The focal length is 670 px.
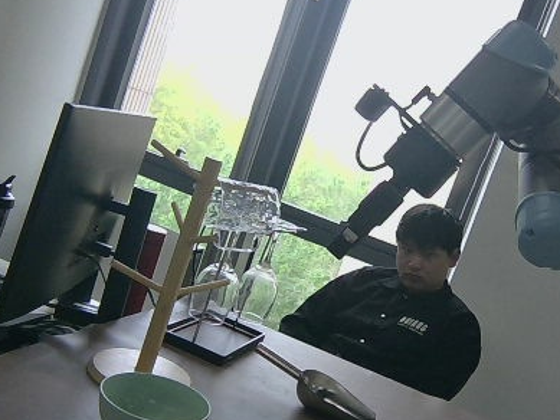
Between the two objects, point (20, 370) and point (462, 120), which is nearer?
point (462, 120)

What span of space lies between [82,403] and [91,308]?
57.0 cm

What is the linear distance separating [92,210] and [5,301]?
0.865 ft

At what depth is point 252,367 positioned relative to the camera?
1181 millimetres

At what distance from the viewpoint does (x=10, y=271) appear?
37.27 inches

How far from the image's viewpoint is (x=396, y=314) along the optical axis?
1.989 metres

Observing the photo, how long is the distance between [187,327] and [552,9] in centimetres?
197.1

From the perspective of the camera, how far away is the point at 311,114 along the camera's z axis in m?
2.914

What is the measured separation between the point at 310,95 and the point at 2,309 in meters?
2.091

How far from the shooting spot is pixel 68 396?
0.877m

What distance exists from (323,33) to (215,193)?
203.2 cm

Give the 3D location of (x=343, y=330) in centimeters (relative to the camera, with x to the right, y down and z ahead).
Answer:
(19.4, 37.0, 203.8)

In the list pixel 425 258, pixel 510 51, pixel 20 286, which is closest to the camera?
pixel 510 51

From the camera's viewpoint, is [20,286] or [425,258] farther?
[425,258]

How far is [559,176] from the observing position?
29.29 inches

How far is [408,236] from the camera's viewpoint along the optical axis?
2.027 metres

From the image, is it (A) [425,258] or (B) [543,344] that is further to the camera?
(B) [543,344]

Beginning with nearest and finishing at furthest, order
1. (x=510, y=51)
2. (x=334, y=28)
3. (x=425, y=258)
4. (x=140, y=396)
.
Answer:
(x=510, y=51)
(x=140, y=396)
(x=425, y=258)
(x=334, y=28)

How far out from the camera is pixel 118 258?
1203 mm

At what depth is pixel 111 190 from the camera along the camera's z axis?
4.050ft

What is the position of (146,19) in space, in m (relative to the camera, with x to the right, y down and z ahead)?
(-0.592, -0.851, 3.130)

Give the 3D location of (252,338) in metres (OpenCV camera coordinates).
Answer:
(-0.053, 0.253, 1.314)

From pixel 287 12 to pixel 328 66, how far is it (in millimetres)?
1461
